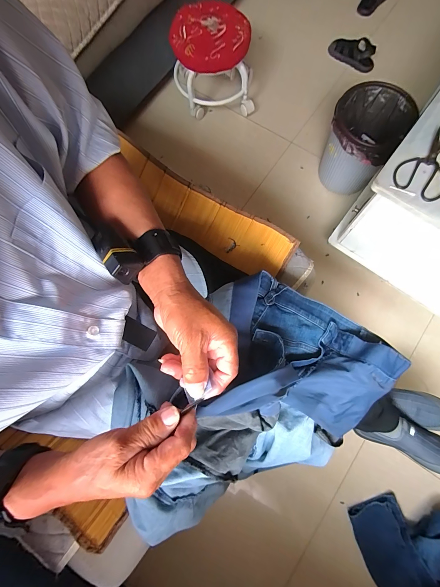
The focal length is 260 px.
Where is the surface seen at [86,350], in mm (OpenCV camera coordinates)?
(-143, 62, 281)

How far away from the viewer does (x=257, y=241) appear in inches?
22.20

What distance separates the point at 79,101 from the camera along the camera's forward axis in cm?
29.8

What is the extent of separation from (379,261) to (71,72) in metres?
0.85

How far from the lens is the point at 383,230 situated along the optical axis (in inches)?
27.42

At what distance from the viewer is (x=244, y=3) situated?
1.27 m

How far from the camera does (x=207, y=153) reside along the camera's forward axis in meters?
1.14

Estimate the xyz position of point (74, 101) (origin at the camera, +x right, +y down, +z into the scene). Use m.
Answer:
(-0.158, -0.209, 0.300)

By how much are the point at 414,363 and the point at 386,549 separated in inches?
22.13

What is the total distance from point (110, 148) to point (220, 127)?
1041 mm

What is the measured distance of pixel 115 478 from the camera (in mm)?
233

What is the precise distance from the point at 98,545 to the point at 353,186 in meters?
1.18

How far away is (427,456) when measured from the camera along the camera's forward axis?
23.37 inches

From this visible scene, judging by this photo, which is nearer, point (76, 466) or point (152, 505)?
point (76, 466)

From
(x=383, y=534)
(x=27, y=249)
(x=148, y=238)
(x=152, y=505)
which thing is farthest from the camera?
(x=383, y=534)

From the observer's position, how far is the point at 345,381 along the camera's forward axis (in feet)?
1.44

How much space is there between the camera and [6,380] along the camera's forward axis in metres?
0.22

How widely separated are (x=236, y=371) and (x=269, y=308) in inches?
7.79

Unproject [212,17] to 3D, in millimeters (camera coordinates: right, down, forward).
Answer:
(-24, -996, 982)

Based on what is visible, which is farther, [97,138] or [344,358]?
[344,358]

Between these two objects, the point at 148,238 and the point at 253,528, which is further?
the point at 253,528

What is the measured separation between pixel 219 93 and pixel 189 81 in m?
0.19

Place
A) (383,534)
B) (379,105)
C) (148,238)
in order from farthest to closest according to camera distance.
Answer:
(379,105) → (383,534) → (148,238)
